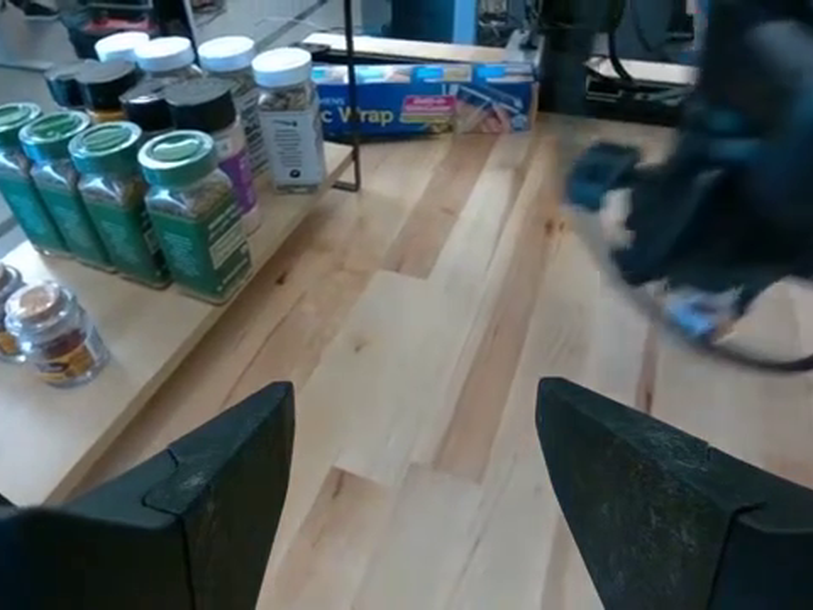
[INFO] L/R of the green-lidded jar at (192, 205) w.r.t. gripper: left
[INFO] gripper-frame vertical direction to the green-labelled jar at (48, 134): up
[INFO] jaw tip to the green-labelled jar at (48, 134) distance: 34 centimetres
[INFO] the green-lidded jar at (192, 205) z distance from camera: 32 centimetres
